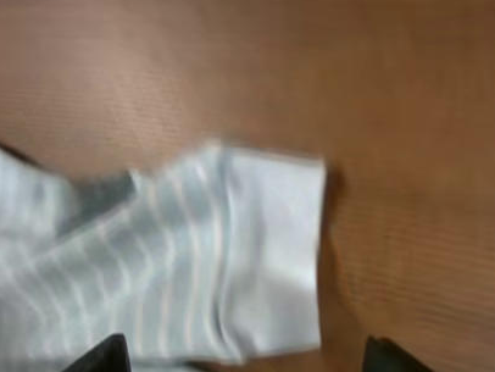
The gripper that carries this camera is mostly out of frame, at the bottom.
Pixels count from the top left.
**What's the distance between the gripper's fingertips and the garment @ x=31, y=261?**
About 5.3 inches

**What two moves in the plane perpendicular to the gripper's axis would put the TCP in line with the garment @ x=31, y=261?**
4.1 inches to the left, 1.0 inches down

